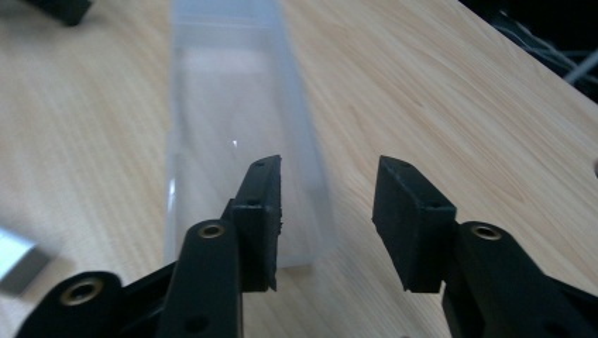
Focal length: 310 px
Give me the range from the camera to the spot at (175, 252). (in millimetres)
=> Somewhere near 147 mm.
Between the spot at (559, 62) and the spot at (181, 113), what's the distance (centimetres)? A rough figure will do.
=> Looks like 196 cm.
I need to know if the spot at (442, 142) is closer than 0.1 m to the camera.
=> Nope
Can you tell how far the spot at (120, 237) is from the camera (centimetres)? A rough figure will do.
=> About 15 cm.
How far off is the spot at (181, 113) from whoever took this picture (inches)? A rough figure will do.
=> I'd estimate 8 in.
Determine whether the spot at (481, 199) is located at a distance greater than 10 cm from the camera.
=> Yep
